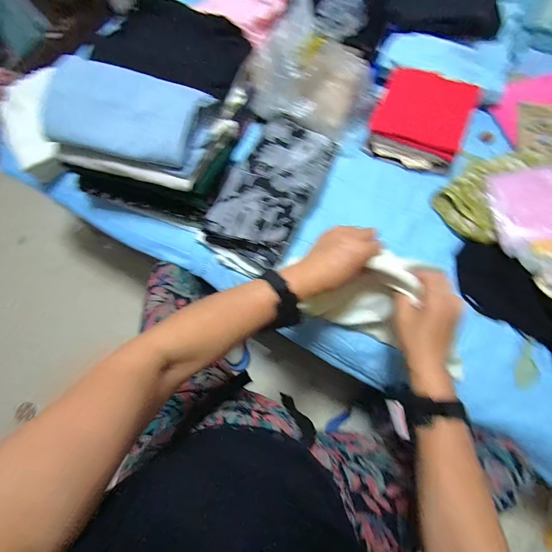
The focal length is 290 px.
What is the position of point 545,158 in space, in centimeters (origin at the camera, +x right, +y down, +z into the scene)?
(55.1, -24.4, 61.7)

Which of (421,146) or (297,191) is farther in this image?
(421,146)

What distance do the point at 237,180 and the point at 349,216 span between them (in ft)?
0.825

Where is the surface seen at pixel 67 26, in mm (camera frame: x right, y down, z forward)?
(-1091, -1305, 1430)

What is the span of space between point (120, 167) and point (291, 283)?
1.309 ft

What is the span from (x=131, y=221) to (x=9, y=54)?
1.487 metres

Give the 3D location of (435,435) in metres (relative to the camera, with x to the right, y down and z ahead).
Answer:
(0.188, 0.188, 0.365)

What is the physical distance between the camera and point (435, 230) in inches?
24.18

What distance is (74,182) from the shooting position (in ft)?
2.099

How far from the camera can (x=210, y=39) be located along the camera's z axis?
0.650 meters

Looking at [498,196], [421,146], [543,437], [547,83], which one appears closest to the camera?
[543,437]

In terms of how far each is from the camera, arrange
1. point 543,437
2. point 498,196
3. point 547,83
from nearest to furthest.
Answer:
point 543,437, point 498,196, point 547,83

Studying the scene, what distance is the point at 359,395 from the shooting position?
38.28 inches

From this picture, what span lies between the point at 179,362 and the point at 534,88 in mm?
1171

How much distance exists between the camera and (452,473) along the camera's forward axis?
0.343 meters

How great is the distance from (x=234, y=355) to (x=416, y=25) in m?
1.063

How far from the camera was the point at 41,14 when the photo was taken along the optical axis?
4.758 ft

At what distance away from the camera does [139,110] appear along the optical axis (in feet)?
1.599

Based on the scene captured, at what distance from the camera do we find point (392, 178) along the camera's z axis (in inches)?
25.97

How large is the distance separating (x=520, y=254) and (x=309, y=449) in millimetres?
511

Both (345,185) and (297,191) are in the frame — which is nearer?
(297,191)

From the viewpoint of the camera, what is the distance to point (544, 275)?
0.547m

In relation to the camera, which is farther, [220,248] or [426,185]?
[426,185]
